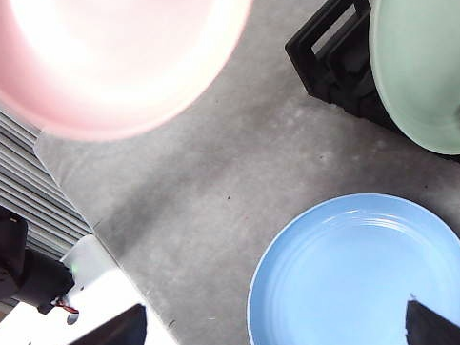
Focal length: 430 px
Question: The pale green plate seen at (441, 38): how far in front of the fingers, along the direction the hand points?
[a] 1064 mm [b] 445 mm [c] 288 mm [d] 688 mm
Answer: c

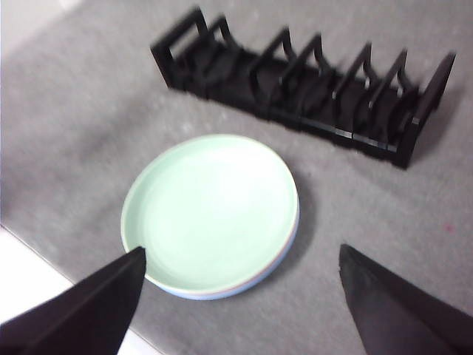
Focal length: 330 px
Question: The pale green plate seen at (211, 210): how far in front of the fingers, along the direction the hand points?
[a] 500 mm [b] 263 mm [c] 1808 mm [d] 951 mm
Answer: b

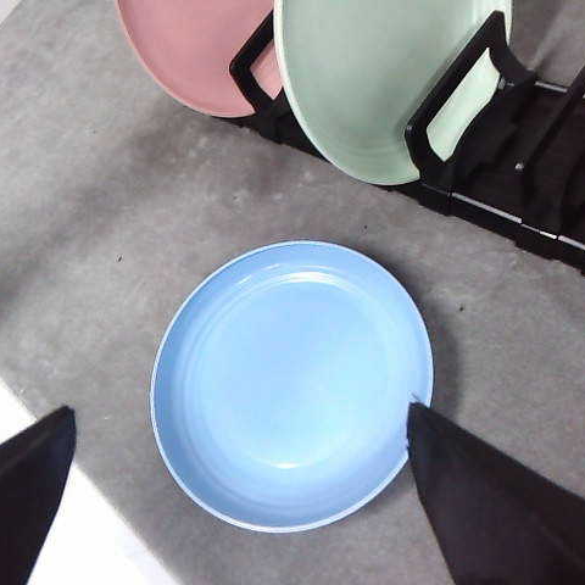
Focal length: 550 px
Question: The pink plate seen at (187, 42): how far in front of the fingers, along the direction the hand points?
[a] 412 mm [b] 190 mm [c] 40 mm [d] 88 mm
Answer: a

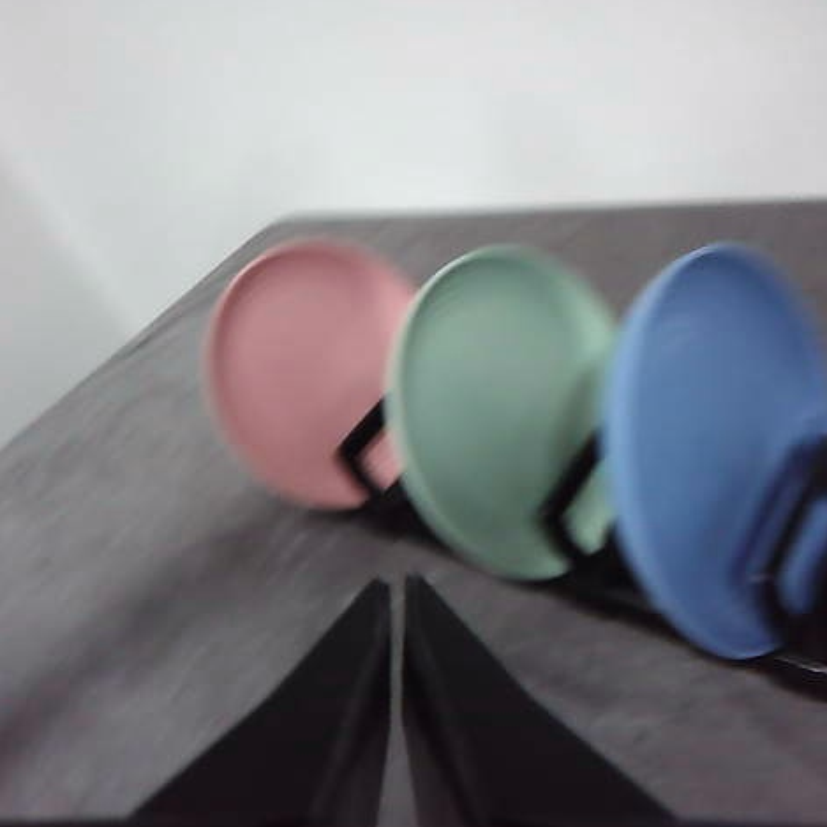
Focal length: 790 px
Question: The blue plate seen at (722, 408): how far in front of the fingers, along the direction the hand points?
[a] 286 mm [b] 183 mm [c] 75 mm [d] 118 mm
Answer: a

